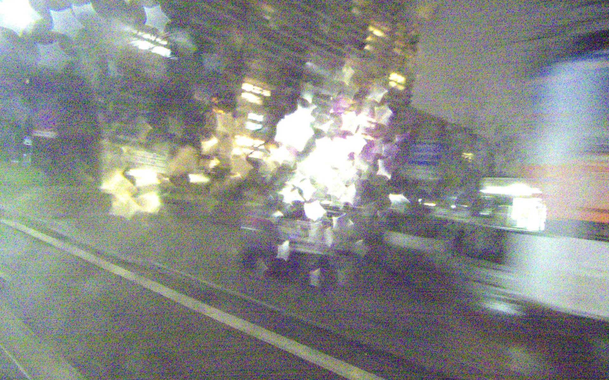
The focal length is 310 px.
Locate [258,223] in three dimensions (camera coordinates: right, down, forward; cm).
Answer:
(-86, 44, 576)

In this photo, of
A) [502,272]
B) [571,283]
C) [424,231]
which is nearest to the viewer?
[571,283]

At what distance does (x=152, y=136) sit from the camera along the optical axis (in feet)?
102

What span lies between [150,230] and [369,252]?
6199 millimetres

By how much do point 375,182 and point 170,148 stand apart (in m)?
25.6

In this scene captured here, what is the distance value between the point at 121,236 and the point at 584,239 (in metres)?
8.80

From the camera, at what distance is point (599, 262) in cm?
426

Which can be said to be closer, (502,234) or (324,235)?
(324,235)

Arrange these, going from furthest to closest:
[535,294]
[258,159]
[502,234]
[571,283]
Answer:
[258,159] > [502,234] > [535,294] > [571,283]

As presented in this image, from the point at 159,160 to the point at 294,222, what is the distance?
20.8m

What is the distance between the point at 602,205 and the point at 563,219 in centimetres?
46

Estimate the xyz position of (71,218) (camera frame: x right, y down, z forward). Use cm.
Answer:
(-669, 54, 892)

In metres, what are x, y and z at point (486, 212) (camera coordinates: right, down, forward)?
(14.84, 1.11, 25.72)

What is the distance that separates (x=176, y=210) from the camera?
43.0ft

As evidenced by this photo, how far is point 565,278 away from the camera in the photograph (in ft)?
14.5

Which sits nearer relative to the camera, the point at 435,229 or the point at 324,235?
the point at 324,235

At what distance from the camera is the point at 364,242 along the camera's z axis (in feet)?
37.3

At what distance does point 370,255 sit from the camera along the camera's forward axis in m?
8.83

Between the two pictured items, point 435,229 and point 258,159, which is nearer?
point 435,229

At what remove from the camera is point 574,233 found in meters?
4.41

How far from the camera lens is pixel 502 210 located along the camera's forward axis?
22.3m

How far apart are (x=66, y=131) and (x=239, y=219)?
6.44 m

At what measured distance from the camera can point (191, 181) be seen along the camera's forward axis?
2754 cm
